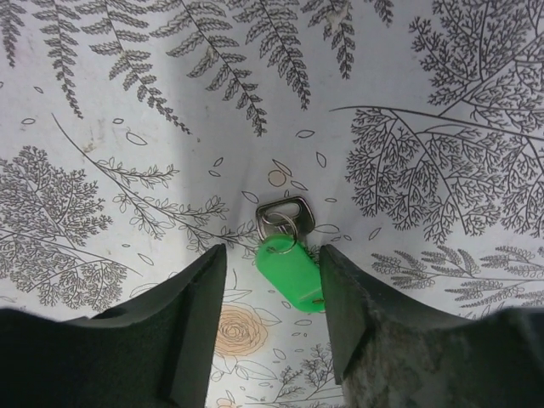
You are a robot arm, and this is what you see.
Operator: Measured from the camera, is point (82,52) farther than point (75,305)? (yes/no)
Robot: No
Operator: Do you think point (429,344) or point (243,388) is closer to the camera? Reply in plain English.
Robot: Point (429,344), by the look of it.
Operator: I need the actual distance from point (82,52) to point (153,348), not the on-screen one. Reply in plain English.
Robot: approx 0.110m
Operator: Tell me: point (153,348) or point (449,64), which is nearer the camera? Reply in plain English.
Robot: Looks like point (153,348).
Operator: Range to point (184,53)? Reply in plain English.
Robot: I'd say 0.117m.
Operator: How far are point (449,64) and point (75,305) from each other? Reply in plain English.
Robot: About 0.206m, straight-line.
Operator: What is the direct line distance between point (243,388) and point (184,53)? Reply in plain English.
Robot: About 0.185m, straight-line.
